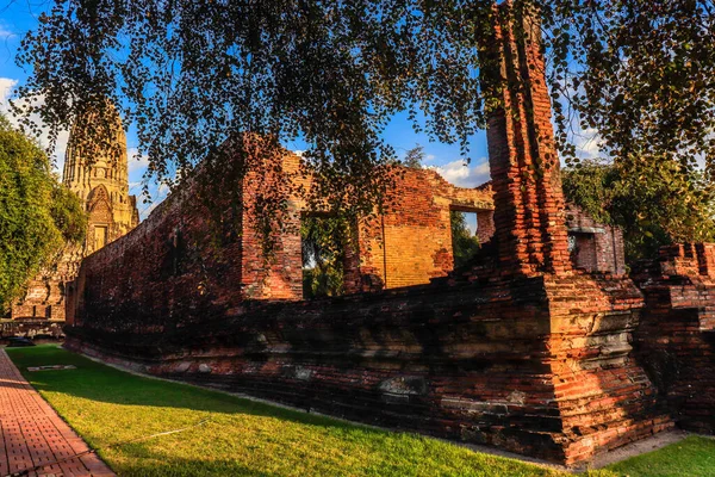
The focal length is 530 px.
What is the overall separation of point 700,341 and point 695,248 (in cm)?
221

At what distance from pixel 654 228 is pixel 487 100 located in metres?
21.0

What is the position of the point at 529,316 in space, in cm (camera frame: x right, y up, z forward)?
(167, -76, 512)

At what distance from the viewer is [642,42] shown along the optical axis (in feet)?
12.0

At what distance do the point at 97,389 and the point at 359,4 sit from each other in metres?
8.82

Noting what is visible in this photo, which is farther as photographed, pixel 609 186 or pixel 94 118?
pixel 609 186

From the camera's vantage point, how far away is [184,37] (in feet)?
17.2

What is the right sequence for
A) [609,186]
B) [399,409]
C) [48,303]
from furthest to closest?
[48,303] > [609,186] > [399,409]

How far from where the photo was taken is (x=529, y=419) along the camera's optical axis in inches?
196

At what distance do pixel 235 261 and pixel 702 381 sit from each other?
25.8ft

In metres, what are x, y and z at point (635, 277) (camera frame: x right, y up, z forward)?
(3.35, -0.47, 6.36)

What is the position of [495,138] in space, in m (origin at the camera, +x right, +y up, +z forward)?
(1.62, 1.17, 6.20)

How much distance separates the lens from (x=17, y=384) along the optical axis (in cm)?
1154

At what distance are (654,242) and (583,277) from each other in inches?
797

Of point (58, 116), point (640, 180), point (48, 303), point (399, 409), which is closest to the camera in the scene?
point (640, 180)

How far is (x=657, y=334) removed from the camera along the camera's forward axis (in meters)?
5.98

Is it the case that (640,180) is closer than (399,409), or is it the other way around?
(640,180)

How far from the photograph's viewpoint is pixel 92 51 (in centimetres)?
475

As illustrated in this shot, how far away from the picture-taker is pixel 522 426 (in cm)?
501

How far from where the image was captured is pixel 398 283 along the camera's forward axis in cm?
1338

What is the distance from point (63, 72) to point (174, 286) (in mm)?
8877

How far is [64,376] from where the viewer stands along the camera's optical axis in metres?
12.7

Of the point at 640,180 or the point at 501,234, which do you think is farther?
the point at 501,234
